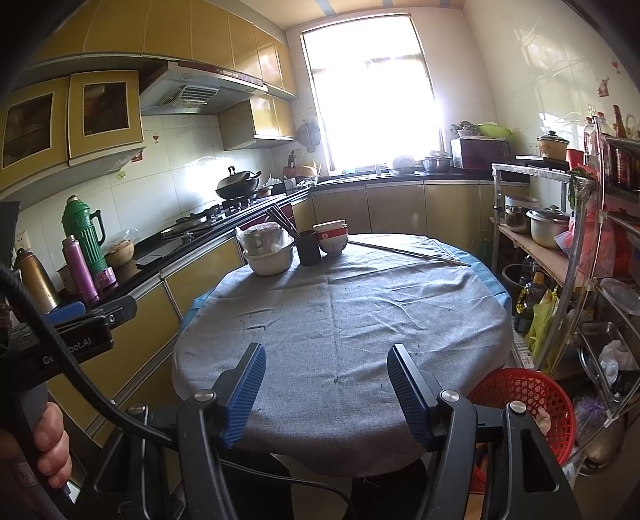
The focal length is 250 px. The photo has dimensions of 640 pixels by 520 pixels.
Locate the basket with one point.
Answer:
(527, 400)

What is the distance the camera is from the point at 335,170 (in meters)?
2.28

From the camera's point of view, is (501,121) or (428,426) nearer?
(428,426)

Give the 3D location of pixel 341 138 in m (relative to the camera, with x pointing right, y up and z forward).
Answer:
(0.171, 1.400, 2.105)

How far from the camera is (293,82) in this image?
180.3 centimetres

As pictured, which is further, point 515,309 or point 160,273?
point 515,309

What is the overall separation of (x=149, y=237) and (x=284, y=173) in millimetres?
1484

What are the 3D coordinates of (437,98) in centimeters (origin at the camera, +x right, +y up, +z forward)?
(102.9, 167.0, 158.8)

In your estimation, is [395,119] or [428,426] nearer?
[428,426]

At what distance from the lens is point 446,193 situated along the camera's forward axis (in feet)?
4.93

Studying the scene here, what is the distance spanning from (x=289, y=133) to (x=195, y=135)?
948 mm

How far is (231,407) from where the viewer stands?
0.08 metres

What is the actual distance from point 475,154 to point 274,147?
1.89 m

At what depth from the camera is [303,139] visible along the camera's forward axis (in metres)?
2.12

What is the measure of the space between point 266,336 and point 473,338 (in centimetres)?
41.3

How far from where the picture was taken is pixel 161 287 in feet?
2.24

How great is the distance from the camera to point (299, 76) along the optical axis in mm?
1796

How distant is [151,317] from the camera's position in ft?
2.10
